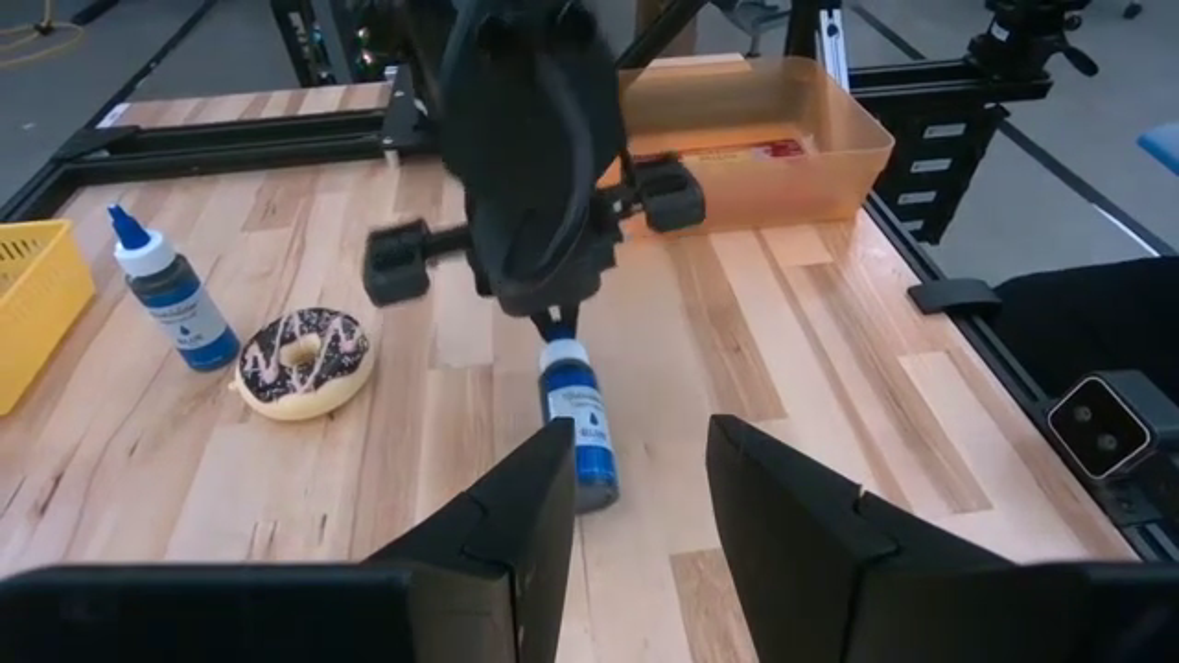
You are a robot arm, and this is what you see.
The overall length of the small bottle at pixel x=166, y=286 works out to 0.12 m.
